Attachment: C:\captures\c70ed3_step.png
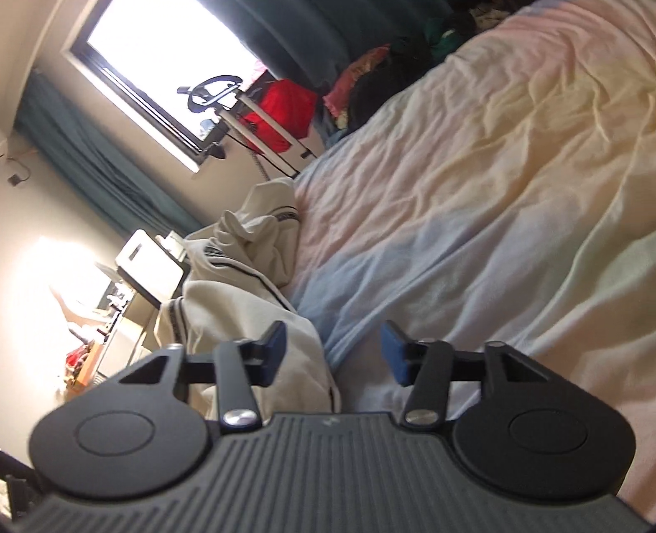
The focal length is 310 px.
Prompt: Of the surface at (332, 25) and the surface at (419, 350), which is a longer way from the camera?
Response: the surface at (332, 25)

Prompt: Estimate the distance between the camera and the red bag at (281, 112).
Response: 46.9 in

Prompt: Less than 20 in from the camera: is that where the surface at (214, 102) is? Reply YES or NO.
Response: NO

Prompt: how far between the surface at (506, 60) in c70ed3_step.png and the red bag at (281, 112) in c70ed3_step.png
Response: 40.4 in

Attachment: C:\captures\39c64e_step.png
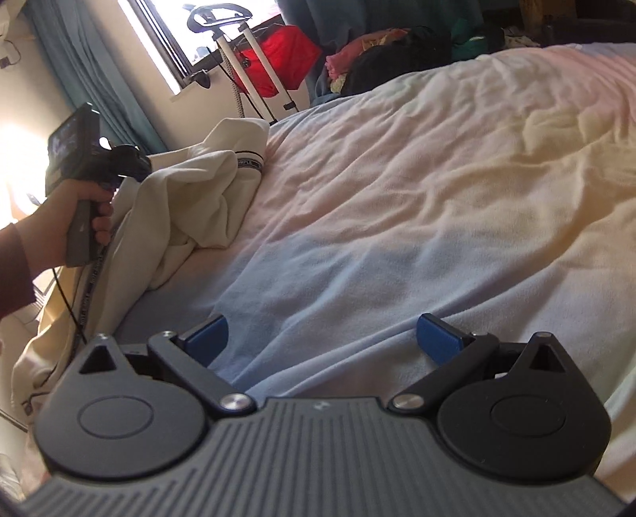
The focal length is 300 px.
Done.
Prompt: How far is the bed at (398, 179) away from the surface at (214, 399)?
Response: 9.8 in

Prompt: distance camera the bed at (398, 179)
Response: 10.4 in

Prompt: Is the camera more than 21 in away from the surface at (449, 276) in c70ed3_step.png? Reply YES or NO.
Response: NO

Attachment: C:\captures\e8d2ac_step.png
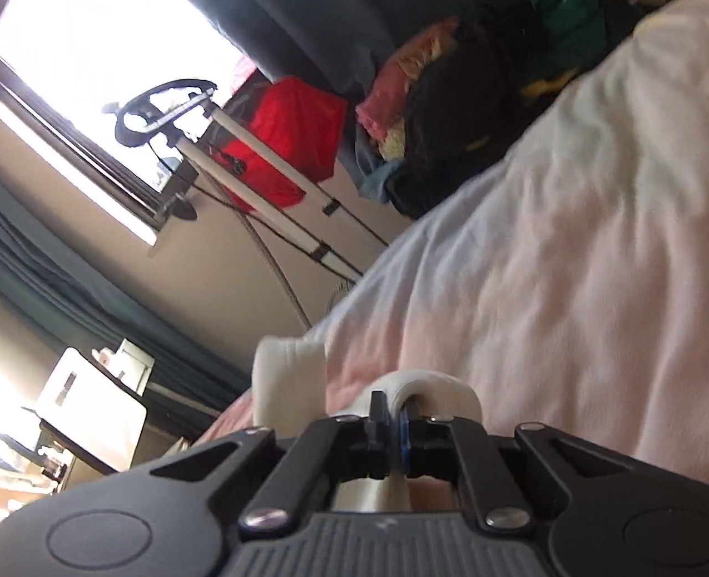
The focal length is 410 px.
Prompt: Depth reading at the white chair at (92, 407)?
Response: 42.1 in

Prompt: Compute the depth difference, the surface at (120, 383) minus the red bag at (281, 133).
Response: 10.6 in

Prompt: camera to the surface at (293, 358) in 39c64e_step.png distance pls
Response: 7.1 in

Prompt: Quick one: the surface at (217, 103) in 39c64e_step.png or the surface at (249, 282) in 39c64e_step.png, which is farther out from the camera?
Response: the surface at (217, 103) in 39c64e_step.png

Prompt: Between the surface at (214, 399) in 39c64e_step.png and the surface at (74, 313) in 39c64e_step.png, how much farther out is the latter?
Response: 8.1 in

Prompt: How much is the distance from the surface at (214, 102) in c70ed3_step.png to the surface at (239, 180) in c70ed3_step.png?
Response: 32.8 in

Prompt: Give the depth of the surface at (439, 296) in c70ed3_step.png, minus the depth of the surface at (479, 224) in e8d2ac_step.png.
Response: -2.6 in

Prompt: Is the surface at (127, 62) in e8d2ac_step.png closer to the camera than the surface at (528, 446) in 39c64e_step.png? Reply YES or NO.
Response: NO

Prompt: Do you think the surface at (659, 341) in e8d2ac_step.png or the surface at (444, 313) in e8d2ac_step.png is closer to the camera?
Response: the surface at (659, 341) in e8d2ac_step.png

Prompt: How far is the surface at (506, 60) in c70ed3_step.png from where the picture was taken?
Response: 13.5 in

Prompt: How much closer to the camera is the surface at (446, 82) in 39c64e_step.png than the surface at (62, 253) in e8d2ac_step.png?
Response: 40.2 in

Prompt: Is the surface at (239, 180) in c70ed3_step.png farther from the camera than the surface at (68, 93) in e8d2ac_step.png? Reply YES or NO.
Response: YES

